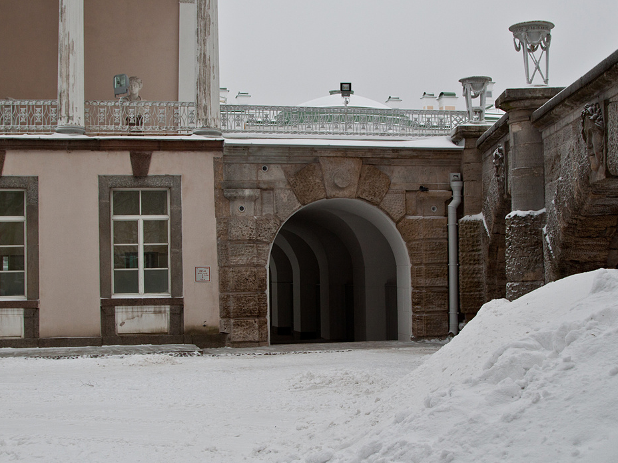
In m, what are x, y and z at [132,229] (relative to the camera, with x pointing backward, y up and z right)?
(-13.31, 0.03, -2.99)

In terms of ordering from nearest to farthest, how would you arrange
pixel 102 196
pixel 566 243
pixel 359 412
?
1. pixel 359 412
2. pixel 566 243
3. pixel 102 196

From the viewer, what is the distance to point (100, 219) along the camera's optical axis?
13084 millimetres

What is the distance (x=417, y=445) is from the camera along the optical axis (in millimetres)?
3711

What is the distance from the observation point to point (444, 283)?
14022 mm

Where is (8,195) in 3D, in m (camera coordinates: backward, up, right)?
(-13.18, 0.60, -5.02)

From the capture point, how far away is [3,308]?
42.2 feet

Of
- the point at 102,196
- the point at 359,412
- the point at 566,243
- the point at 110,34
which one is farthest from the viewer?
the point at 110,34

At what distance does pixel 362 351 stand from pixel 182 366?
308 cm

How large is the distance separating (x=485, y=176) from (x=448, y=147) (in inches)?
37.3

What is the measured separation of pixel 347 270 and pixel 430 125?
19.4 feet

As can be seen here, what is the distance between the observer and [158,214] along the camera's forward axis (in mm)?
13342

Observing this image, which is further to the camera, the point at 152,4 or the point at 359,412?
the point at 152,4

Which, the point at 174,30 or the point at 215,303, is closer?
the point at 215,303

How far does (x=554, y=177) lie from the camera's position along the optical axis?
9797 mm

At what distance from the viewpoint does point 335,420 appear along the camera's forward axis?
5335 millimetres

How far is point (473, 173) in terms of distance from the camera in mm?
13868

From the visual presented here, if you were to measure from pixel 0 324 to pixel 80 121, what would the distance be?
3572 mm

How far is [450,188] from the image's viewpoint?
1409cm

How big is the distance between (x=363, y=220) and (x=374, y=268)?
130 centimetres

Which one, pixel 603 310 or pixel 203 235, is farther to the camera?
pixel 203 235

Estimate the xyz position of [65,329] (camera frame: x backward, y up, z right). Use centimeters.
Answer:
(-1292, -161, -399)

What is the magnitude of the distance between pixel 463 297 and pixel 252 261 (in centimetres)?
377
